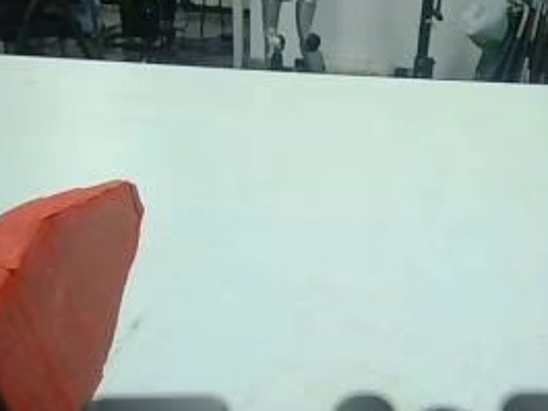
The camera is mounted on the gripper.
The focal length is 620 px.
In the depth comparison of point 352,271 and point 406,160, the closer one is point 352,271.
In the depth comparison of point 267,188 and point 170,257, the closer one is point 170,257.
In the depth comparison of point 207,191 and point 251,308, the closer one is point 251,308.
Straight-line distance, point 406,160 to point 495,281: eighteen centimetres.
Point 495,281 sits twenty-seven centimetres from the camera.
